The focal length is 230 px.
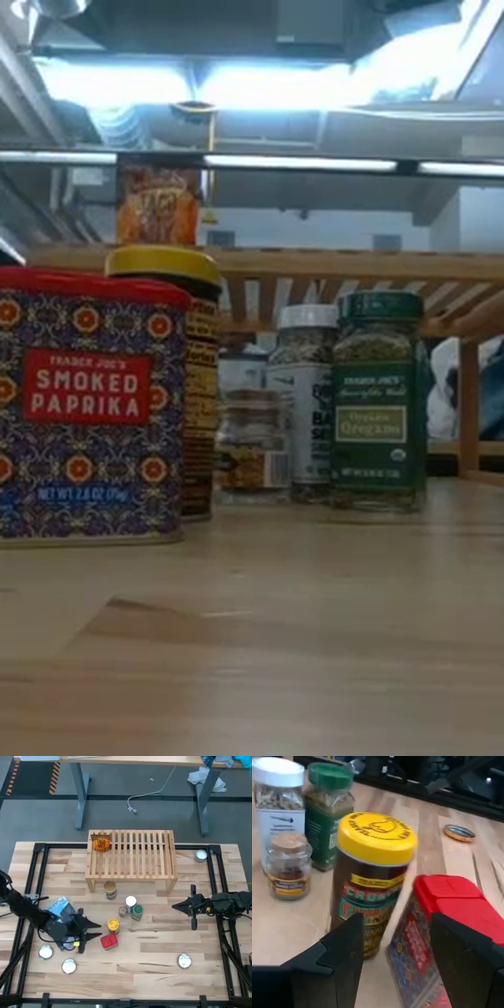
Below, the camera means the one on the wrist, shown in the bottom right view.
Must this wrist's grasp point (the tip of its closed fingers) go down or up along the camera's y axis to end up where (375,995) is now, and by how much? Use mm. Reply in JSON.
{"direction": "down", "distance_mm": 72}

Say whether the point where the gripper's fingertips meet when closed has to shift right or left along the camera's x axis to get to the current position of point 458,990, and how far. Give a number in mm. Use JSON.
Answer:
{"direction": "right", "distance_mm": 20}

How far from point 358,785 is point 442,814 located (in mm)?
227

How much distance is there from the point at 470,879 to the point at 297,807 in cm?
26.4

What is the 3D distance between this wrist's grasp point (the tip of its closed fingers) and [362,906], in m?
0.04

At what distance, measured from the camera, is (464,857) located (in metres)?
0.40

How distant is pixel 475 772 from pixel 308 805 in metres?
0.50

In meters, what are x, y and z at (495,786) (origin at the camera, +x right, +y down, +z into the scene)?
(0.299, -0.244, 0.585)

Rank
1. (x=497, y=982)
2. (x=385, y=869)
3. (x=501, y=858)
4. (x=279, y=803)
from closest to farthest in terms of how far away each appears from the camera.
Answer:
(x=497, y=982) → (x=385, y=869) → (x=279, y=803) → (x=501, y=858)

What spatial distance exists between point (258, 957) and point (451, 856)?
32.6 cm

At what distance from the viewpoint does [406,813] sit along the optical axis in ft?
1.67

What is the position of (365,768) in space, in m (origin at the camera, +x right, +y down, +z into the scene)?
(-0.034, -0.296, 0.592)

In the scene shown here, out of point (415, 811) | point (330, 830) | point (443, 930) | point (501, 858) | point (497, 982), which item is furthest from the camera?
point (415, 811)

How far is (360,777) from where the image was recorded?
0.60 m

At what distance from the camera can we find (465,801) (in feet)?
1.96

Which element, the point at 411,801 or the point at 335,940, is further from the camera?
the point at 411,801

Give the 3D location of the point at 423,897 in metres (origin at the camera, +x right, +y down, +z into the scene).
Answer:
(0.029, 0.010, 0.146)

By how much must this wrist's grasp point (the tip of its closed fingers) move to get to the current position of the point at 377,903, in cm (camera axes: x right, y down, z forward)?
(-0.7, -0.6, 4.2)

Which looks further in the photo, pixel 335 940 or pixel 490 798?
pixel 490 798

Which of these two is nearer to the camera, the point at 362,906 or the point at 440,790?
the point at 362,906

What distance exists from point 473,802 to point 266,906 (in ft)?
1.88

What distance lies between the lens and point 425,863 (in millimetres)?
352

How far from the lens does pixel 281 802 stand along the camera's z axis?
0.669ft

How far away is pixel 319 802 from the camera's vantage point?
0.733ft

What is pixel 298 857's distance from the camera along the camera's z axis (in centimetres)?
20.5

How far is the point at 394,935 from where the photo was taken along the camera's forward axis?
0.641 ft

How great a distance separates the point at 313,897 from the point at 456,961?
0.20 meters
